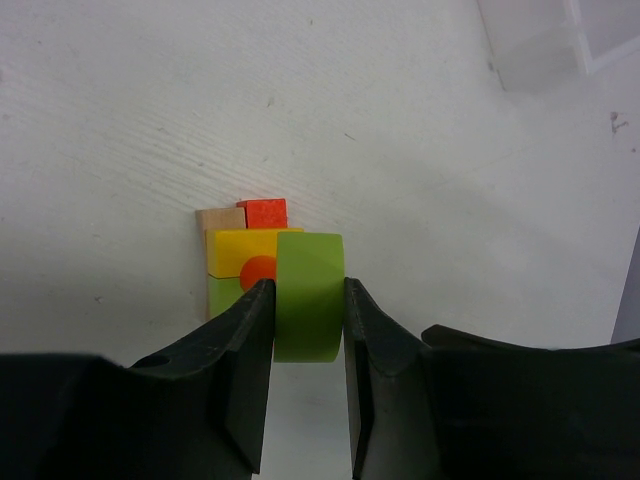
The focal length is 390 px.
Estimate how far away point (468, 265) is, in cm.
34.4
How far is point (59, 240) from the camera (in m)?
0.210
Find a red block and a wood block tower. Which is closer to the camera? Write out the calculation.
Red block: at (263, 212), depth ≈ 23.6 cm
Wood block tower: at (245, 252), depth ≈ 20.7 cm
Comparison: 20.7 < 23.6
Closer to the camera: wood block tower
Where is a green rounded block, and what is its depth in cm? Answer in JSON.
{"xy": [308, 330], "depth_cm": 13.6}
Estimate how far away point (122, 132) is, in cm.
22.0
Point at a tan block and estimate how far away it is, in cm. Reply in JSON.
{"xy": [220, 218], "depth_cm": 22.5}
